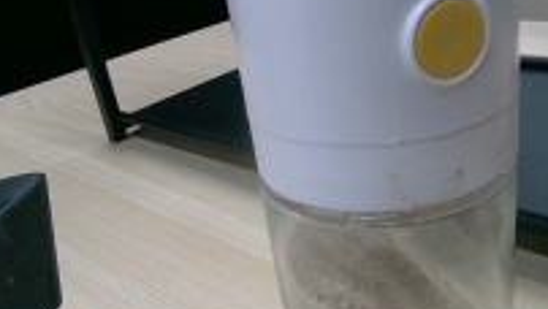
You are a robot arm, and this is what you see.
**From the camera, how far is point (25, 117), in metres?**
That's 0.509 metres.

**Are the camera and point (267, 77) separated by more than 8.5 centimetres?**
Yes.

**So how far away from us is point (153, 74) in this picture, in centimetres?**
Depth: 56.8 centimetres.

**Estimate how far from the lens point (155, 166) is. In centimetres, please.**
It's about 37.2 centimetres away.

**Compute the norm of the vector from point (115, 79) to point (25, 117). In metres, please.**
0.093 metres or so.

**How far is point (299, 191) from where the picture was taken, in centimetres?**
About 11.7 centimetres from the camera.

